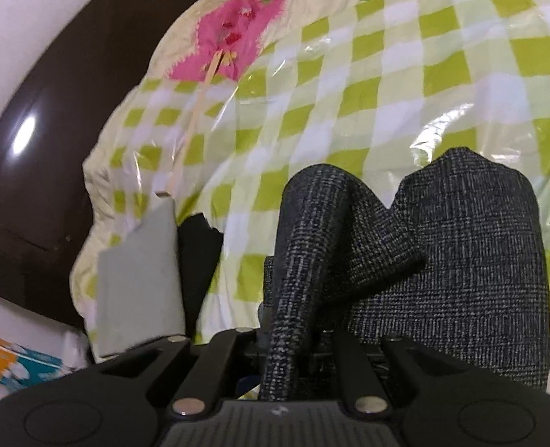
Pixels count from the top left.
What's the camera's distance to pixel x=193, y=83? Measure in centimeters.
71.2
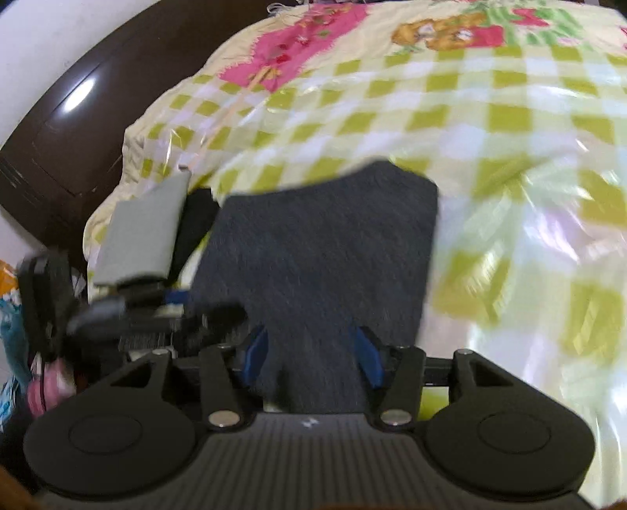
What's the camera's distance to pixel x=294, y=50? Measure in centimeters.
77.1
